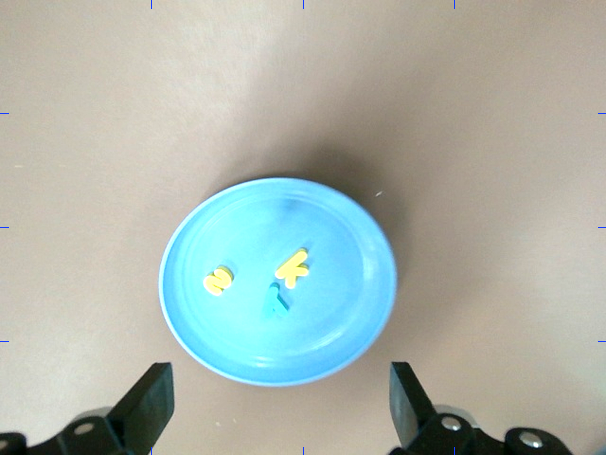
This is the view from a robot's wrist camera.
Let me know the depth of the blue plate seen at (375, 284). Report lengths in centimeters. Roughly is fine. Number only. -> 33
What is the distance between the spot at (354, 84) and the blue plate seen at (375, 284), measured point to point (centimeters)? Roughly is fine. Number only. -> 17
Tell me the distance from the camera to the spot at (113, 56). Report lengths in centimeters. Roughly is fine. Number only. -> 26
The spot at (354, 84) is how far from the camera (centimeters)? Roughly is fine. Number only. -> 28
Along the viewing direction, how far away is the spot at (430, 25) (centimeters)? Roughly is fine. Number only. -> 27
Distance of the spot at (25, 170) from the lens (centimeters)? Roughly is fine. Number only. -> 28
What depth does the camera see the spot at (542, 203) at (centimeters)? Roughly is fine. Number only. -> 33
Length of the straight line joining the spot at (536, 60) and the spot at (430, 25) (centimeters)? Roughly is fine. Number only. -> 9
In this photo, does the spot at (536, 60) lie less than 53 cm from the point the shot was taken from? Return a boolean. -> True
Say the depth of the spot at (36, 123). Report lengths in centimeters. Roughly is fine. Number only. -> 27
